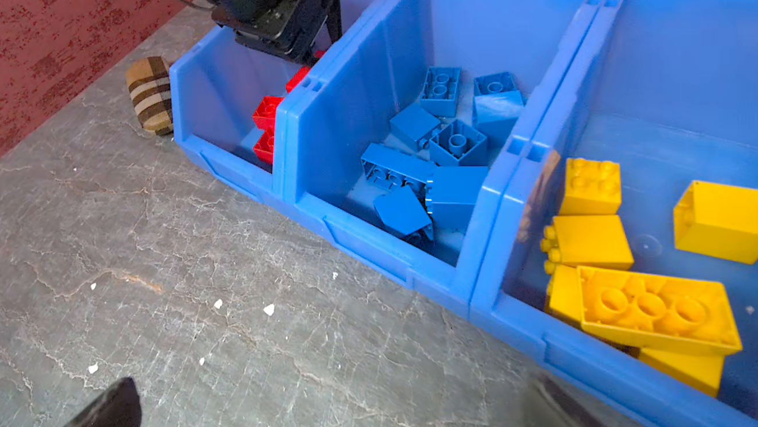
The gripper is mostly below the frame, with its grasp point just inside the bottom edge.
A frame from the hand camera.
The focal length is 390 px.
You're trying to reach the yellow lego at column 724, row 216. Move left or right? Right
Would the hand remain short of the yellow lego at column 724, row 216 following a 10 centimetres forward move along its axis? Answer yes or no. Yes
Ignoring left-right and up-down, how far ahead of the fingers along the tool axis is the yellow brick at column 586, row 241? 14.5 centimetres
Could you tell me how far to the left or right the yellow brick at column 586, row 241 is from the fingers? Right: 16.6 centimetres
